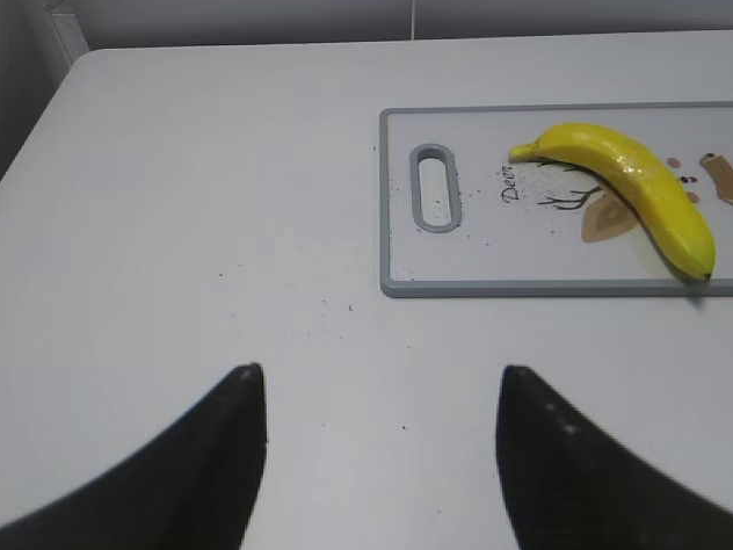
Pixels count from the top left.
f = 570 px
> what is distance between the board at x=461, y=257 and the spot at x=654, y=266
It comes to 5.6 inches.
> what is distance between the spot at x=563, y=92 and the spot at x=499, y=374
It comes to 13.1 inches.
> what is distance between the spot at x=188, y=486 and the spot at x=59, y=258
It comes to 16.7 inches.
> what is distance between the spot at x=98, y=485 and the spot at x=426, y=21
It comes to 26.8 inches.
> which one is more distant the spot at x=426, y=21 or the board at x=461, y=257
The spot at x=426, y=21 is further away.
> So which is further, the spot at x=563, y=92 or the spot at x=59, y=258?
The spot at x=563, y=92 is the more distant one.
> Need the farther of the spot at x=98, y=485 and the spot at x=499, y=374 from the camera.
The spot at x=499, y=374 is more distant.
